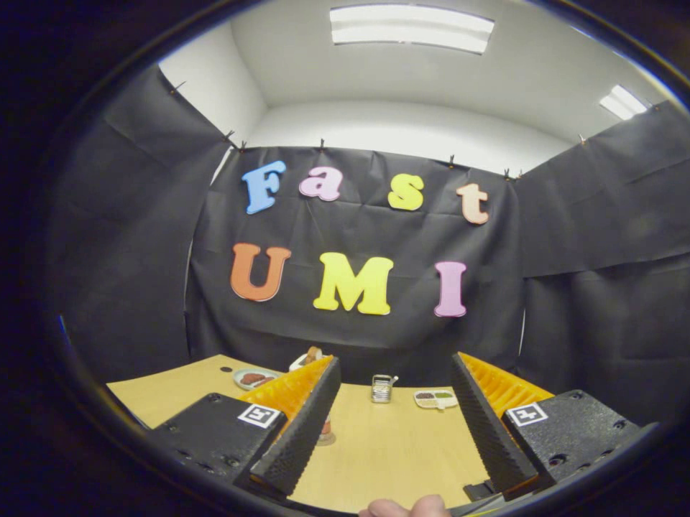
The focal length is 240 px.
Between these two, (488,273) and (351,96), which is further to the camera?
(351,96)

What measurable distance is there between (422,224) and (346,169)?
0.585 metres

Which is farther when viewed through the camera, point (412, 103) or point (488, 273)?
point (412, 103)

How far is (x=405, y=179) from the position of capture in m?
1.236

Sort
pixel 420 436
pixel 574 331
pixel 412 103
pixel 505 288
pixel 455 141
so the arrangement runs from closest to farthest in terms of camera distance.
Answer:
pixel 420 436 → pixel 574 331 → pixel 505 288 → pixel 455 141 → pixel 412 103

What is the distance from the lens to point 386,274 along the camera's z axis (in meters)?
1.065

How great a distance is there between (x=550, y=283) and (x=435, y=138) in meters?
1.426

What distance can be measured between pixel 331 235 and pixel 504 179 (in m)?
1.129

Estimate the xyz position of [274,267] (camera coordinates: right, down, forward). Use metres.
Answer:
(-0.353, 0.047, 1.135)

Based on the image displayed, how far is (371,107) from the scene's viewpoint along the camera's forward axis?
1722 mm

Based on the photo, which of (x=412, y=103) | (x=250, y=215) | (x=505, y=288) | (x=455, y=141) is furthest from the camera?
(x=412, y=103)

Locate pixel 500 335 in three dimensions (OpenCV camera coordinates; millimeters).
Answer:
(727, 430, 892)

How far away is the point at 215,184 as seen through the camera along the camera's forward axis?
1323mm

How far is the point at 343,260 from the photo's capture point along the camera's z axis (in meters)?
1.111

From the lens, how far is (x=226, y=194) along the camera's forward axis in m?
1.303

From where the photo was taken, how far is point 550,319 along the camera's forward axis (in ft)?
2.352

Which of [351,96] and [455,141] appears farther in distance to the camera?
[351,96]

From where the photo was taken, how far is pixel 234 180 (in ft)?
4.457

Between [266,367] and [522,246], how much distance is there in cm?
148.1

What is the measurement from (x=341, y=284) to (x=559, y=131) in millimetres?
2781

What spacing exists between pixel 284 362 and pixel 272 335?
0.155m

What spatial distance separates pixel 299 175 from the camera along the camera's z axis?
1.321 metres

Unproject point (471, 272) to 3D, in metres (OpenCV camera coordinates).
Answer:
(0.598, 0.074, 1.004)
